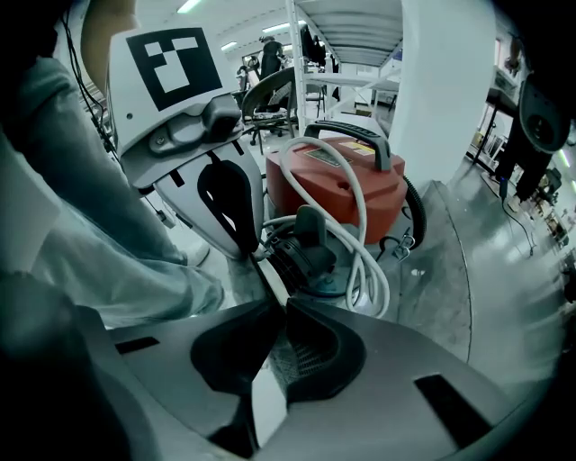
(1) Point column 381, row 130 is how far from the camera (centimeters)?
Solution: approximately 111.1 centimeters
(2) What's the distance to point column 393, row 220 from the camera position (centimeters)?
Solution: approximately 17.0 centimeters
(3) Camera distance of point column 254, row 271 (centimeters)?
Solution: approximately 13.0 centimeters
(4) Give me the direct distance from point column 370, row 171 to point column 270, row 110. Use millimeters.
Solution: approximately 911 millimeters
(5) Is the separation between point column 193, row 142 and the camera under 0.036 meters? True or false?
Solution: false
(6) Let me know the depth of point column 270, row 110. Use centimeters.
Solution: approximately 69.6 centimeters
